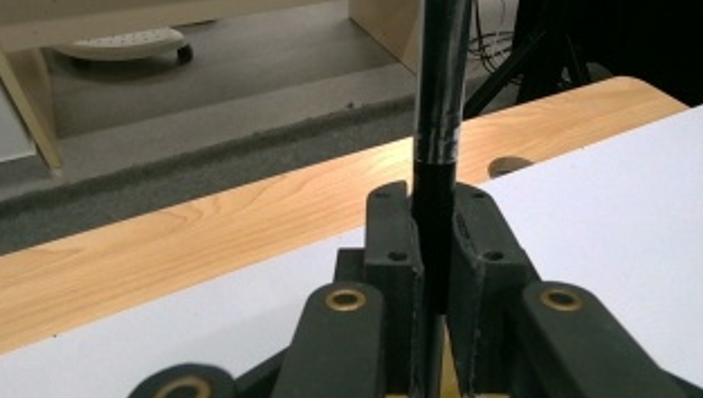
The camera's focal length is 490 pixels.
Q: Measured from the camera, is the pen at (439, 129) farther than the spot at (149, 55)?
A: No.
